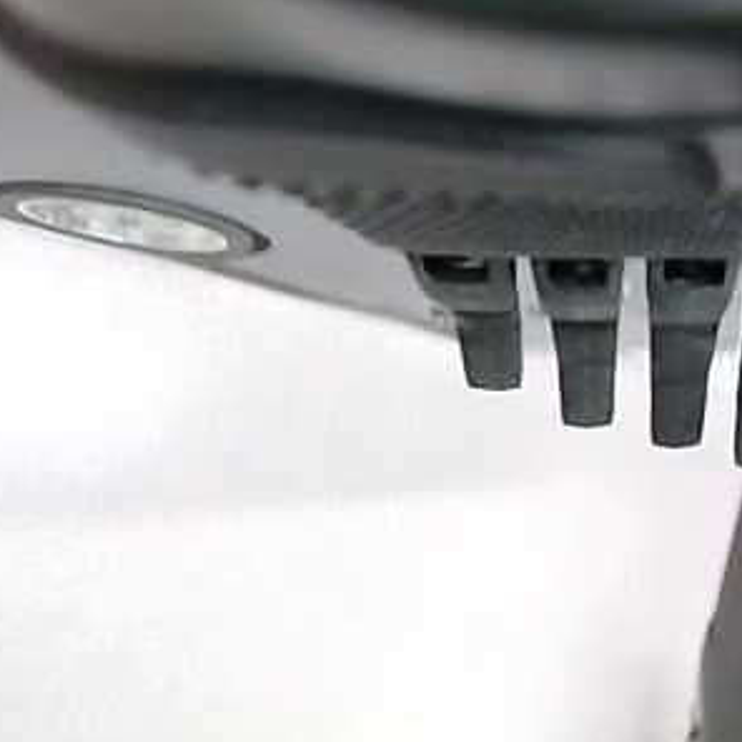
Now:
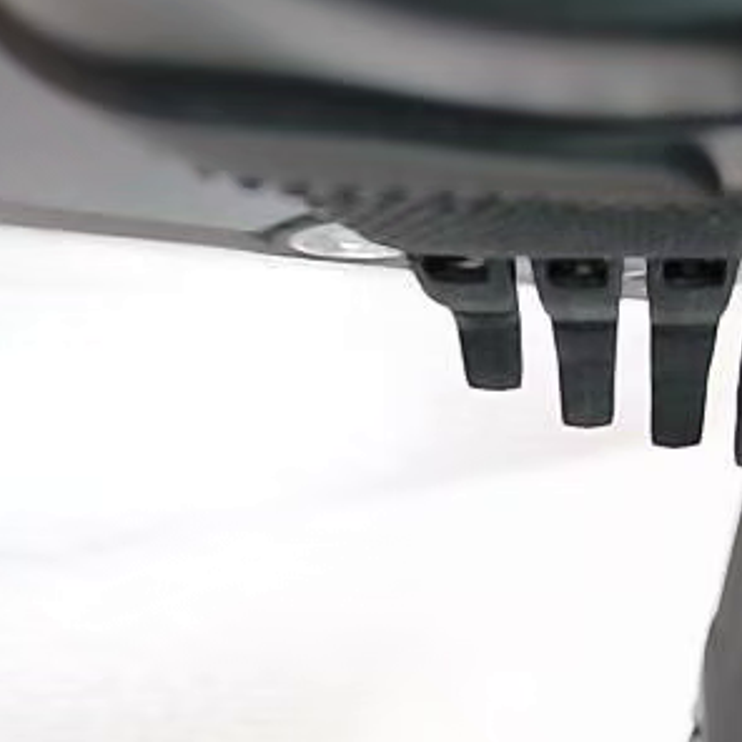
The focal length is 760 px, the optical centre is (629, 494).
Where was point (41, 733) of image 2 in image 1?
out of view
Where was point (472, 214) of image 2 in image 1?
on the gripper
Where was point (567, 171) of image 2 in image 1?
on the gripper
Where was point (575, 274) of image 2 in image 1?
on the gripper
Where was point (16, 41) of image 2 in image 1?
on the gripper
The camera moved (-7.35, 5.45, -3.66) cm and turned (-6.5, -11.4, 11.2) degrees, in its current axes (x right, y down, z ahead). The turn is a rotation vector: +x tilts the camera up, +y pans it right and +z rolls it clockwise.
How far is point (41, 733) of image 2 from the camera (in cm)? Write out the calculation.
Same point in image 1: out of view, so can't triangulate
Estimated depth ≈ 53.1 cm
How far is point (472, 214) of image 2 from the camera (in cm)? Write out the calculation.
Same point in image 1: it moves with the camera, so can't triangulate
Estimated depth ≈ 7.8 cm
